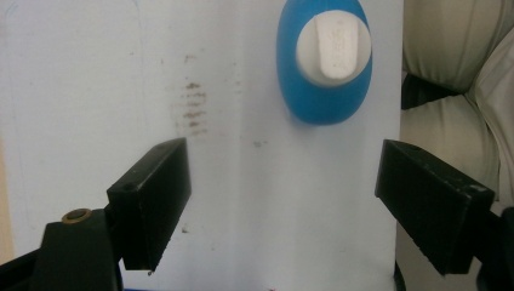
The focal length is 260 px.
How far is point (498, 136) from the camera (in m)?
0.39
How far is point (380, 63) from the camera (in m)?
0.29
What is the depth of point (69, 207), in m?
0.35
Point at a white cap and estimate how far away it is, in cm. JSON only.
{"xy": [335, 39], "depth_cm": 10.9}
